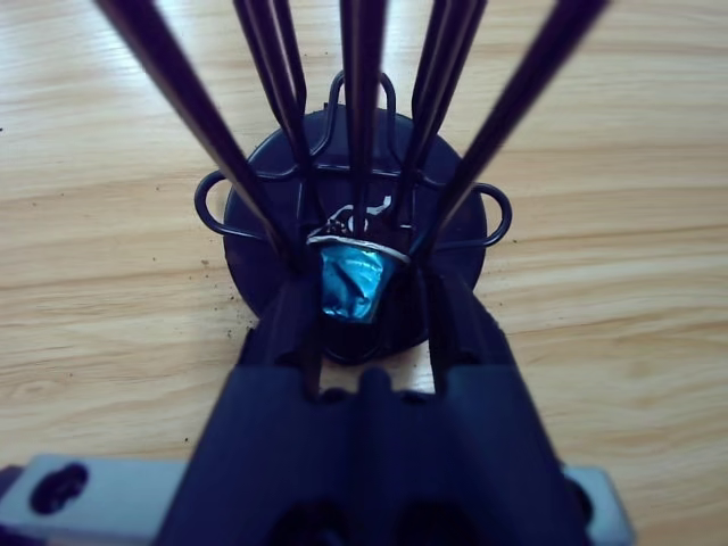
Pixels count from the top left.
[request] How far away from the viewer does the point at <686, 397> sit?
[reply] approx. 14.7 cm
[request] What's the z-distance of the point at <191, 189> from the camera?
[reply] approx. 14.8 cm
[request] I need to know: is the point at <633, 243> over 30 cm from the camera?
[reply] no
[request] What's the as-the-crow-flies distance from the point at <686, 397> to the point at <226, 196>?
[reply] approx. 22.3 cm
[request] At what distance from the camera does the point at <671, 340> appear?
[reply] approx. 15.1 cm
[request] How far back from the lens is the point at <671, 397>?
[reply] approx. 14.7 cm
